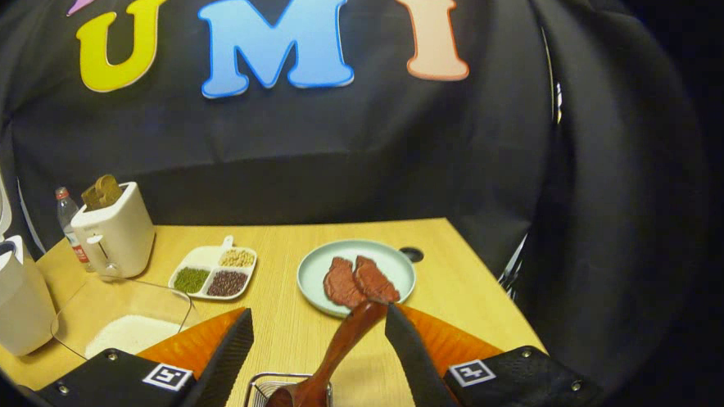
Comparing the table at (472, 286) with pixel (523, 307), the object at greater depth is pixel (523, 307).
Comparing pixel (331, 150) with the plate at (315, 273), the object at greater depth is pixel (331, 150).
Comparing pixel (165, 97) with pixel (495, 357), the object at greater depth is pixel (165, 97).
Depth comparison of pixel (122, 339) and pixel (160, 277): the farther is pixel (160, 277).
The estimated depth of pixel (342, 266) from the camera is 455 millimeters.
